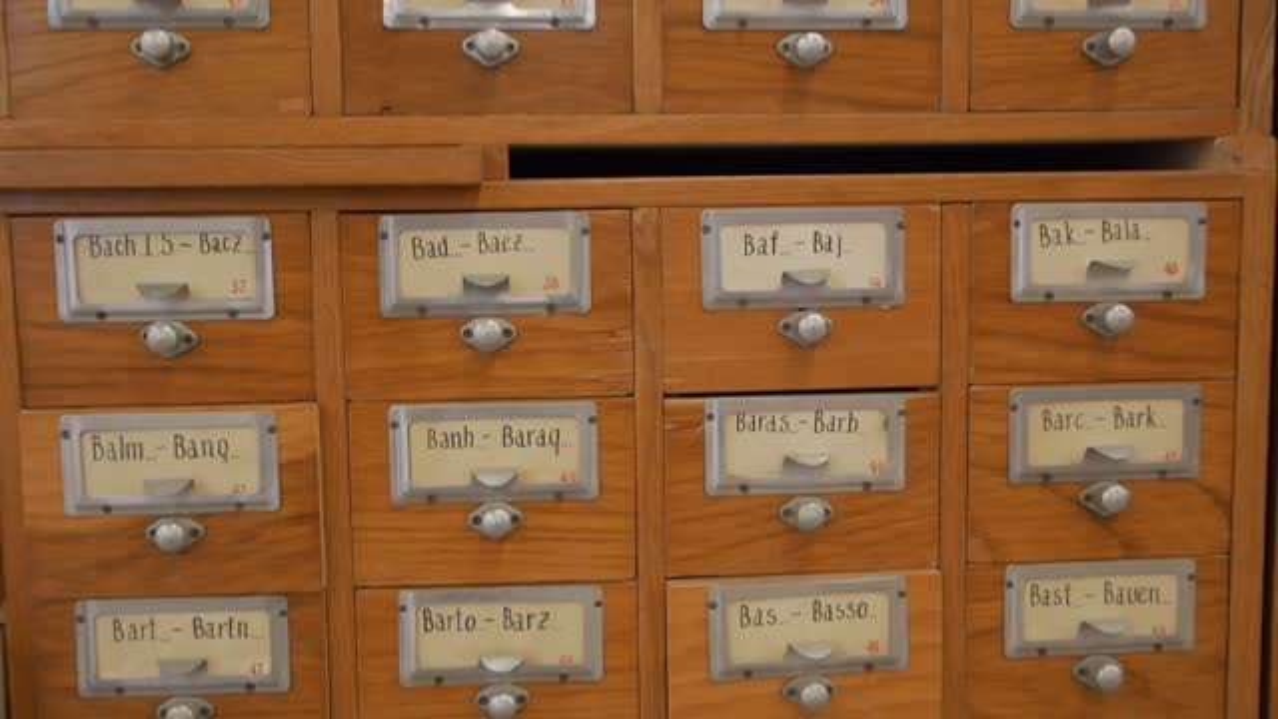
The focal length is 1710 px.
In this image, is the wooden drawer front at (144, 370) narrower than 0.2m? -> yes
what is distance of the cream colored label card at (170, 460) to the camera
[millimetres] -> I'd say 918mm.
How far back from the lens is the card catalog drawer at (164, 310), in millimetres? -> Close to 910mm.
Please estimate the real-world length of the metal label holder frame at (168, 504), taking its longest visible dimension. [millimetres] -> I'd put the metal label holder frame at (168, 504) at 115mm.
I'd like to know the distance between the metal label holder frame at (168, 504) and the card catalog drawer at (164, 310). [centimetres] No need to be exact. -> Just about 10cm.
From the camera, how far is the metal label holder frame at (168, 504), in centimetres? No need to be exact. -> It's roughly 92cm from the lens.
